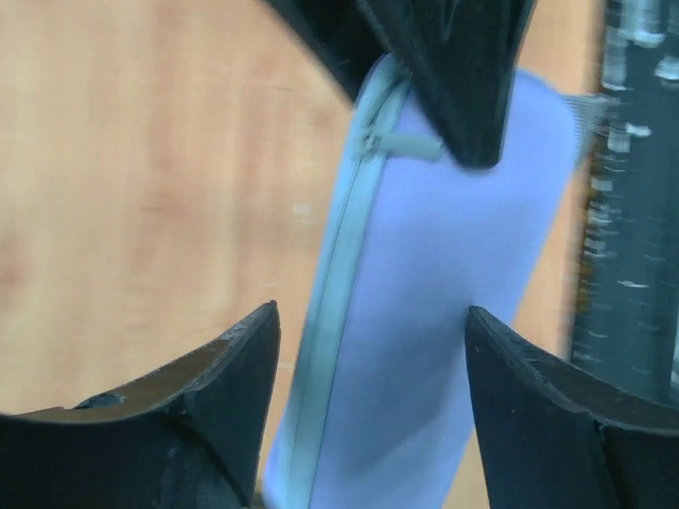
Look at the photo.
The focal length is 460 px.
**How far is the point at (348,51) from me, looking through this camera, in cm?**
14 cm

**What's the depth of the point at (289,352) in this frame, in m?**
0.39 m

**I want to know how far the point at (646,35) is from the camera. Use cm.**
30 cm

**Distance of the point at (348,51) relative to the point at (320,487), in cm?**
14 cm

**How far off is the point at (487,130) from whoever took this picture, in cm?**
12 cm

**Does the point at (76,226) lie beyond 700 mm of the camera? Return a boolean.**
False

